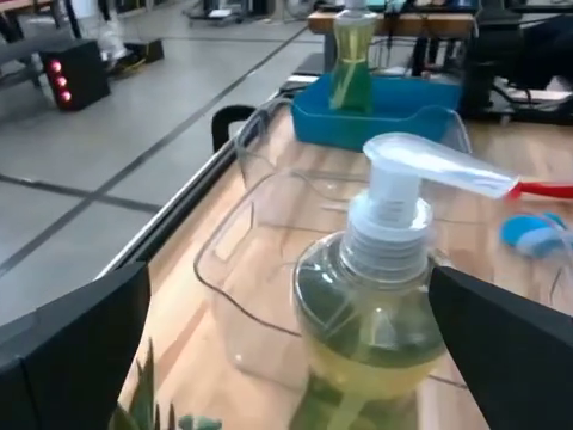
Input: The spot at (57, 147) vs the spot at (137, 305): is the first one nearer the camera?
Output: No
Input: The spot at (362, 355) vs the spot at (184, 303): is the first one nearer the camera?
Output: Yes
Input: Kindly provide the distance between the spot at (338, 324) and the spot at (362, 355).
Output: 14 mm
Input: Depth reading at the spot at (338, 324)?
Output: 142 mm
